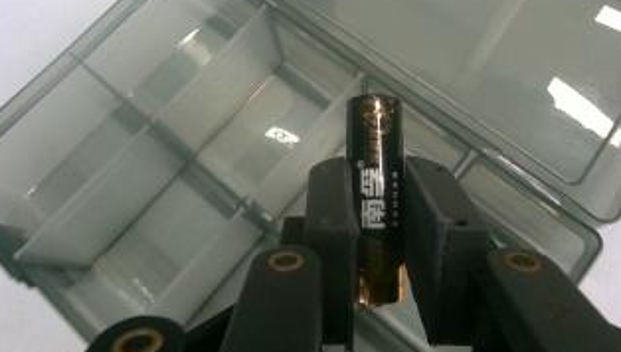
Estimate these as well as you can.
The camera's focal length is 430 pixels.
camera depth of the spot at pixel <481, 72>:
19.0 cm
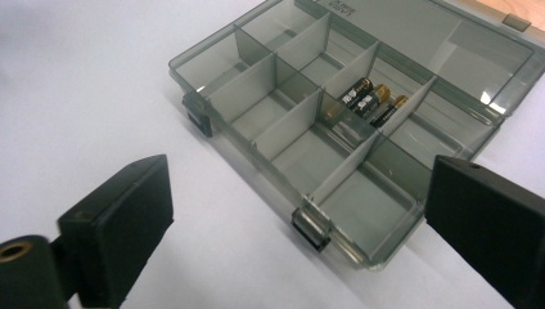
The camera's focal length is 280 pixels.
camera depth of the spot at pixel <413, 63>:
20.0 cm
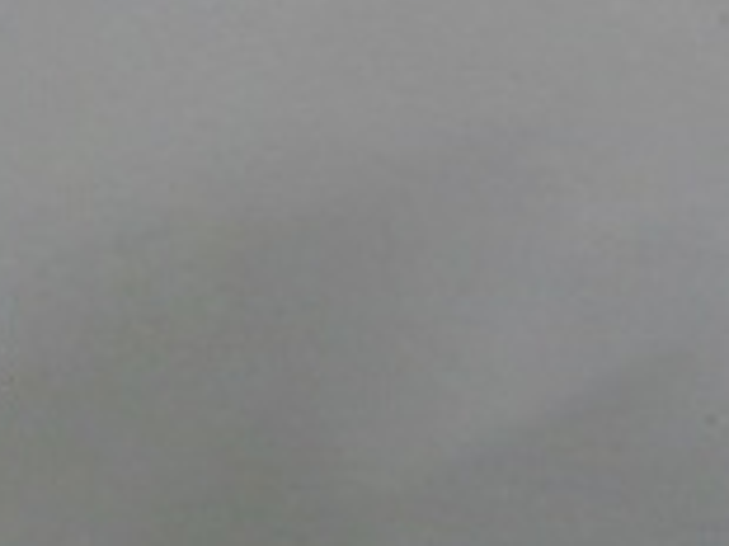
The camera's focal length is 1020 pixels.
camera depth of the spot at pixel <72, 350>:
18.5 cm
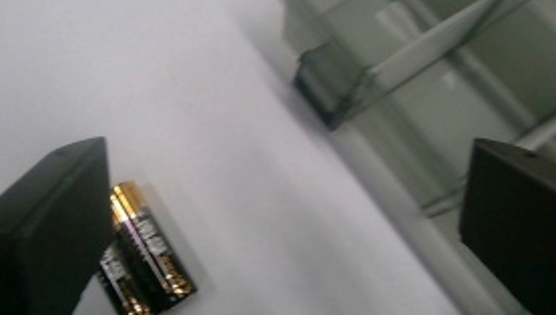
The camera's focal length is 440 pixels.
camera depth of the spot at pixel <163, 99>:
18.4 cm
